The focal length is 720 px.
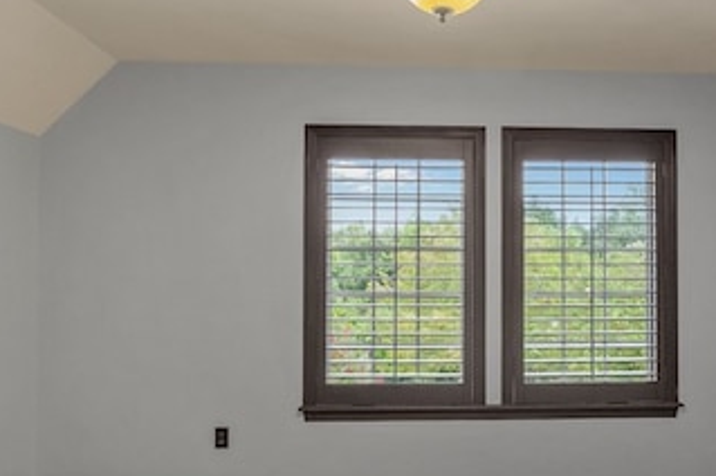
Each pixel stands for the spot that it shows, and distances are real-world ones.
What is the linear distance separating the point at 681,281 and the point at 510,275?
3.19ft

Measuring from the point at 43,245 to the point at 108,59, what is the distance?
105 cm

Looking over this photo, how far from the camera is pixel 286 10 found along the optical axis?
126 inches

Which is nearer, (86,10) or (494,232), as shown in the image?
(86,10)

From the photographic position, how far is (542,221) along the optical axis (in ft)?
12.9

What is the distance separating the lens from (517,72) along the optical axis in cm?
396

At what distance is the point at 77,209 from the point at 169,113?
0.71m

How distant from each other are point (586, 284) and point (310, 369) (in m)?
1.60

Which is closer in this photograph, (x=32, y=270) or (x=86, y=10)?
(x=86, y=10)

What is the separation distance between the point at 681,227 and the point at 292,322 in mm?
2232

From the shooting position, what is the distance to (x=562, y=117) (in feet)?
12.9

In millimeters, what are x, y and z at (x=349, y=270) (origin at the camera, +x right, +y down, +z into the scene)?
(-33, 182, 3973)

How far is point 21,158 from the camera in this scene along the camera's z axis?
13.1ft

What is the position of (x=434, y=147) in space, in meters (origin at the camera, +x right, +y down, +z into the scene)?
(0.44, -0.50, 4.00)

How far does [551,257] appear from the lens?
390 centimetres

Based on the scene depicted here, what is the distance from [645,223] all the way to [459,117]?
1213mm

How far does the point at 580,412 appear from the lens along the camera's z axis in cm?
379

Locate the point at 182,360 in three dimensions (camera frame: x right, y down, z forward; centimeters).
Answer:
(-92, 67, 400)

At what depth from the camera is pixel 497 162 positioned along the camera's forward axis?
3.94 meters

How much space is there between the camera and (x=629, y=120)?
12.8 feet
